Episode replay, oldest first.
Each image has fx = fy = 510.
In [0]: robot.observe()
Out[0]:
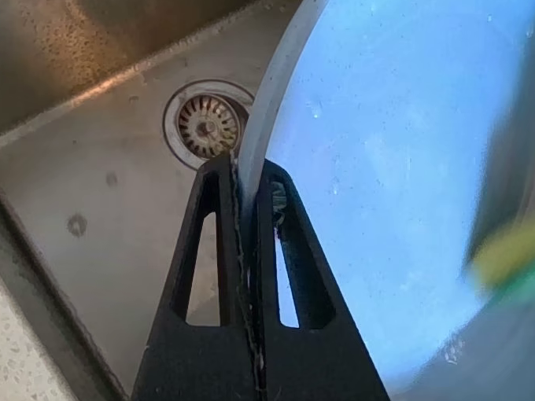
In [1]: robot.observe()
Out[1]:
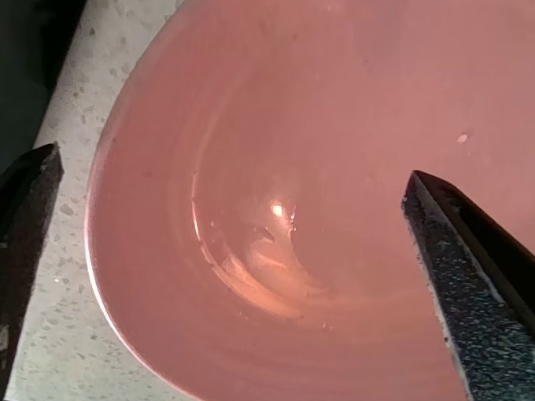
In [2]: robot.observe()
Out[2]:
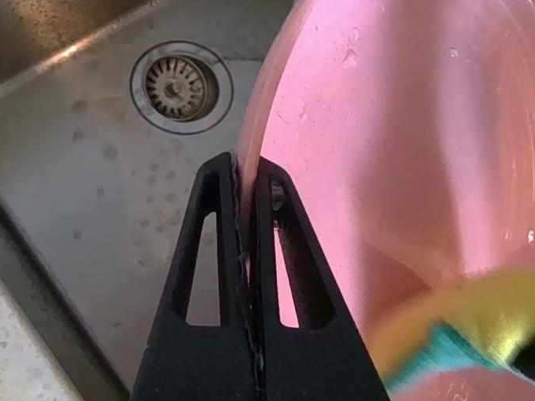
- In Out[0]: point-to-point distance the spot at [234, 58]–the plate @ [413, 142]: 18 in
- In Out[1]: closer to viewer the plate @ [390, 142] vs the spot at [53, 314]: the plate @ [390, 142]
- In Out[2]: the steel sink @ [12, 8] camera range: 18 in
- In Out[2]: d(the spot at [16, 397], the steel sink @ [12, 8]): 14 in
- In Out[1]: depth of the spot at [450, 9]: 6 in
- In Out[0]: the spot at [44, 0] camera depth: 16 in
